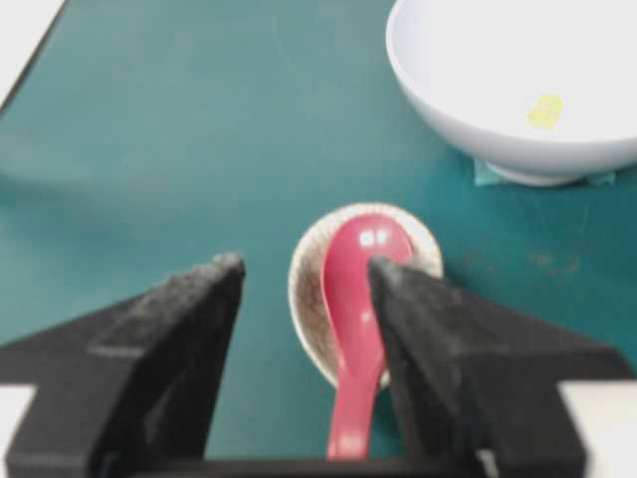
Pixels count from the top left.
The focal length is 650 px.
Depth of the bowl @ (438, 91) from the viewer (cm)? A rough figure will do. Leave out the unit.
33

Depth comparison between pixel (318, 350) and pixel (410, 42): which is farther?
pixel (410, 42)

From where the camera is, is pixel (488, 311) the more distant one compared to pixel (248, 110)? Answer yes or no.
no

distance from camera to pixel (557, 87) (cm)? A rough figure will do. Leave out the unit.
34

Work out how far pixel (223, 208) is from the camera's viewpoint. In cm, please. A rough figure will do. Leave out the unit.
34

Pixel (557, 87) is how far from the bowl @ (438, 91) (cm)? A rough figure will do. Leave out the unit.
7

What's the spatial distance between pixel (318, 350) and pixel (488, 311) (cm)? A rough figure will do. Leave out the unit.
15

